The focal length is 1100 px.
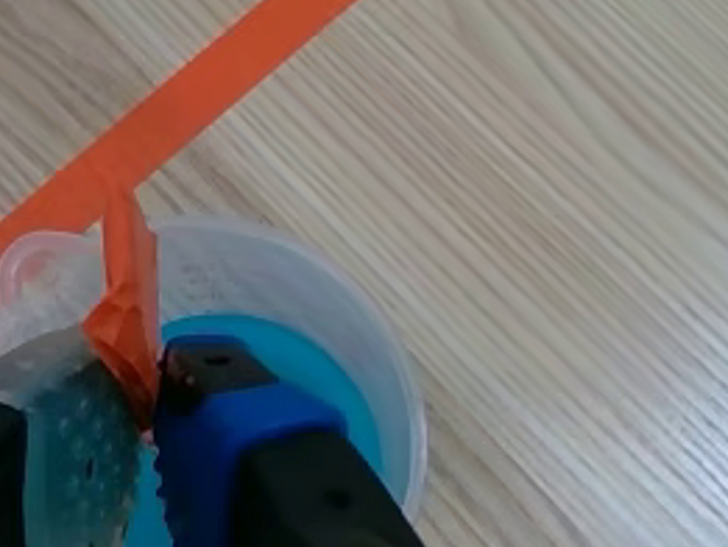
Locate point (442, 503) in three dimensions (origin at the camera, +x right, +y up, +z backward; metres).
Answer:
(0.021, -0.063, -0.297)

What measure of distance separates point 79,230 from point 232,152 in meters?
0.051

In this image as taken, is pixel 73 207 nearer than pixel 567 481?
No

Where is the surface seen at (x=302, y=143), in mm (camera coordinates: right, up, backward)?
(-19, 38, -325)

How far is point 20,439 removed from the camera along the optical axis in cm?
9.8

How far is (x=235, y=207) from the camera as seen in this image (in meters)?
0.320

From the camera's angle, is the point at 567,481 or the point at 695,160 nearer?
the point at 567,481

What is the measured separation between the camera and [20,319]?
309 millimetres

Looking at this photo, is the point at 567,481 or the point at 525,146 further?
the point at 525,146

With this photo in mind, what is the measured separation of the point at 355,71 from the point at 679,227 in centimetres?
10.4

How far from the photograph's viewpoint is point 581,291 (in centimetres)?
31.3

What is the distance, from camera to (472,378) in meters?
0.306

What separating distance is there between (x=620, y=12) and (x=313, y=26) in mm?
91

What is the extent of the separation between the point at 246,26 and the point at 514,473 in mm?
154

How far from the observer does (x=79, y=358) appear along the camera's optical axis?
0.391ft

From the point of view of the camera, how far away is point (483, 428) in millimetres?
302

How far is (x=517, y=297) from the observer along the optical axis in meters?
0.313

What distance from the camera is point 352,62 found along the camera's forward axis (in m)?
0.333

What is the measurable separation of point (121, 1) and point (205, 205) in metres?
0.073

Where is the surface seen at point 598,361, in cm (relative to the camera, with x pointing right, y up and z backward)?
(6.4, -2.5, -30.8)

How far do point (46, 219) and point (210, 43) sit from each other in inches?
2.88
